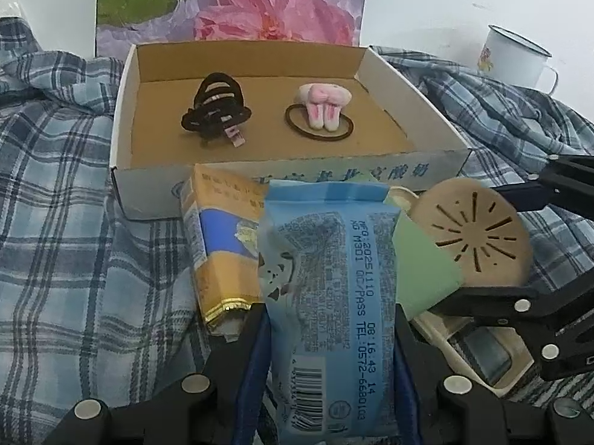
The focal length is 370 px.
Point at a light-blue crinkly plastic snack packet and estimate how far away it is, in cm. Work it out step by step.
Position in the image: (327, 258)
Edge pixels: (269, 315), (394, 316)
Size in pixels = √((394 - 269)² + (316 - 315)²) = 125 px
Actual size ≈ 3.4 cm
Distance from the camera = focal length × actual size / size in pixels = 370 × 3.4 / 125 = 10.1 cm
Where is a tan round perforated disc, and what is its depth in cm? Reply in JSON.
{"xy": [469, 220], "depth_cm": 20.1}
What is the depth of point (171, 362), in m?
0.138
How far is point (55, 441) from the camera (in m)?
0.052
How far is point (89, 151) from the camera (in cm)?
23.2
